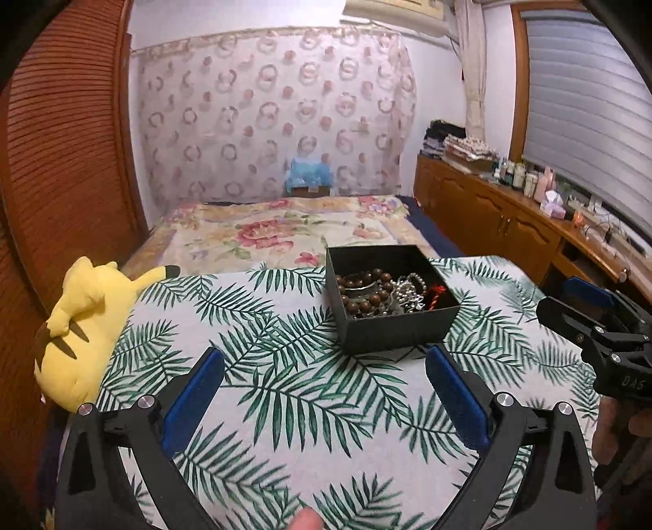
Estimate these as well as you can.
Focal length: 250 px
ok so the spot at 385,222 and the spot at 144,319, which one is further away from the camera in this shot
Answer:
the spot at 385,222
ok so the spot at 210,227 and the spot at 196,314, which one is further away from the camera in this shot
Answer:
the spot at 210,227
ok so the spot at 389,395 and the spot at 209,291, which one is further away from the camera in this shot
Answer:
the spot at 209,291
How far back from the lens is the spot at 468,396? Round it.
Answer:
7 centimeters
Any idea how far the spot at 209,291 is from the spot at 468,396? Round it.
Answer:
34 centimeters
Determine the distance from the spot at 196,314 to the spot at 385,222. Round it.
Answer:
111 centimeters
